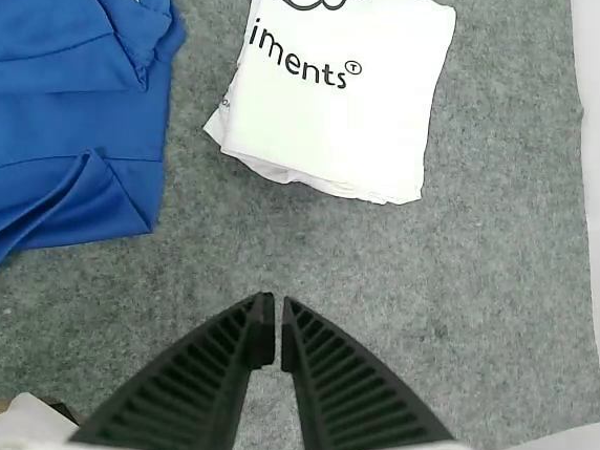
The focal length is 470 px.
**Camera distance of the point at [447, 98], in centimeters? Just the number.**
38.4

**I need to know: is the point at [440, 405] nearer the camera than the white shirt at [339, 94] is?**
No.

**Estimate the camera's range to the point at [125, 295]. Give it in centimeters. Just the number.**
25.9

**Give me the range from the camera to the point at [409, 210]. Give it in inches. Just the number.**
14.1

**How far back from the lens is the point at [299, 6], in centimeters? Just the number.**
30.3

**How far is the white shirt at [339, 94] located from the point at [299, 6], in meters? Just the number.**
0.060

